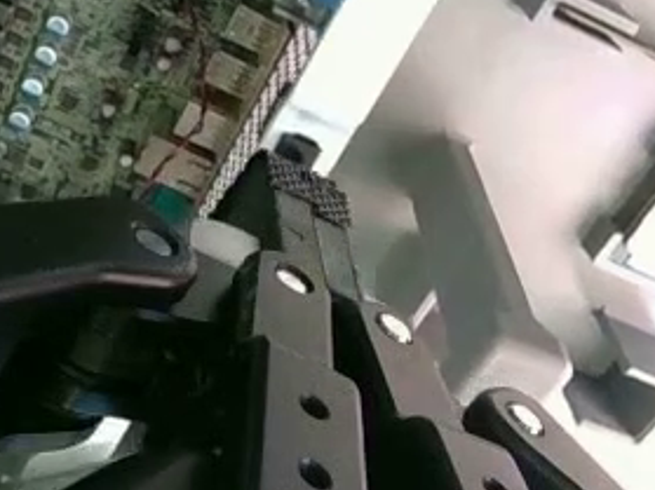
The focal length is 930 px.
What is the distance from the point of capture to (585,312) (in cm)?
42.9

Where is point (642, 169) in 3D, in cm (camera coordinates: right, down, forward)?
(12.6, -3.0, 39.3)

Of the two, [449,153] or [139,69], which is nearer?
[139,69]

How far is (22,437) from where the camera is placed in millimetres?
107

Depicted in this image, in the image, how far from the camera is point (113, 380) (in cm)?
10.9

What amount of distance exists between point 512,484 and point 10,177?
30.5 cm

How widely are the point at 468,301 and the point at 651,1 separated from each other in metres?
0.145

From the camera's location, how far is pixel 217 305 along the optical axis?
118 millimetres

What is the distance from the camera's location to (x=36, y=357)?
10.5 cm

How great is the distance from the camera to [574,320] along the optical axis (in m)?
0.430

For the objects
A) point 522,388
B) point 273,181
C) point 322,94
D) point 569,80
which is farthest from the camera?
point 569,80

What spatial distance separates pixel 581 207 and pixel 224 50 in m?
0.167

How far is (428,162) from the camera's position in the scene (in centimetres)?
38.3

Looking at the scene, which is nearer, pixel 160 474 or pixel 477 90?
pixel 160 474

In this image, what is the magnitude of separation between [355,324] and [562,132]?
0.274 meters

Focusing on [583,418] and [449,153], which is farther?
[583,418]

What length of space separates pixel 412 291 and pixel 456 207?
0.057 metres

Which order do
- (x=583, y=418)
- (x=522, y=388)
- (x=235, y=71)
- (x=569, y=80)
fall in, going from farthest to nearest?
(x=583, y=418)
(x=569, y=80)
(x=235, y=71)
(x=522, y=388)

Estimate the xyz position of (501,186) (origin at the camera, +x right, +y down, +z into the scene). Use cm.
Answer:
(7.0, -2.4, 39.4)

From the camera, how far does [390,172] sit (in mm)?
388

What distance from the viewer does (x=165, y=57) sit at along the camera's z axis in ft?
1.116

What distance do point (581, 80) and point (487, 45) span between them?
0.040 metres

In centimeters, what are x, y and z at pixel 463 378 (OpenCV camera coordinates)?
(3.8, 3.8, 26.8)
